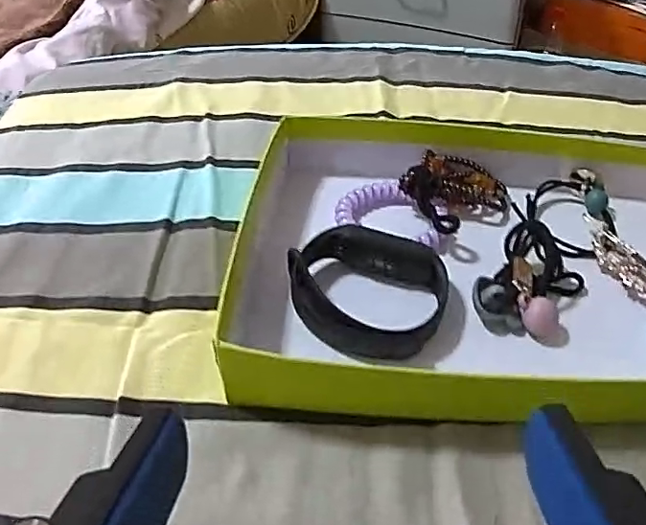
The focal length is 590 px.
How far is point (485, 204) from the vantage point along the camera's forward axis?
28.2 centimetres

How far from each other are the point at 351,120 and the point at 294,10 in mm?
843

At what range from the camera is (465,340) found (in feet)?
0.746

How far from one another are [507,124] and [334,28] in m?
0.855

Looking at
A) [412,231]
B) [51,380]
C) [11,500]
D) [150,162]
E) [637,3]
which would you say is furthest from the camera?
[637,3]

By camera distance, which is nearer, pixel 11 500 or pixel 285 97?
pixel 11 500

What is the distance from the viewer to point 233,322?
213mm

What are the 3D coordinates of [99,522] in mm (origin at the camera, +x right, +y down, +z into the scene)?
(-34, 38, 77)

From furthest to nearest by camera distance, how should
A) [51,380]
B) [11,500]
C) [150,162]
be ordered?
[150,162] → [51,380] → [11,500]

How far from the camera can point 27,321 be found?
23.5 cm

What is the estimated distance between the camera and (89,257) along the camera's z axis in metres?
0.265

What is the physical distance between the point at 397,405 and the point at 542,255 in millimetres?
106

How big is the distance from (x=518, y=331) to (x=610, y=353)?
0.041 metres

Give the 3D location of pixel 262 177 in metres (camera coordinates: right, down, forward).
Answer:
(-0.027, -0.037, 0.257)

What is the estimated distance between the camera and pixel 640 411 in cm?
18.9

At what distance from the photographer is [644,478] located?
181mm

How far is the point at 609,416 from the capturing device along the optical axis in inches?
7.60

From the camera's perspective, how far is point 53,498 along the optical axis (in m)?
0.178

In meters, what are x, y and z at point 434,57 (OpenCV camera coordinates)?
(0.083, -0.155, 0.421)

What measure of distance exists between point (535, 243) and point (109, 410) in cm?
19.1

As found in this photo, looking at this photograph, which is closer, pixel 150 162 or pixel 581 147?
pixel 581 147

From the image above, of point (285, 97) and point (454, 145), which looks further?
point (285, 97)

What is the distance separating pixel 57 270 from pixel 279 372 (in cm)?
13.4
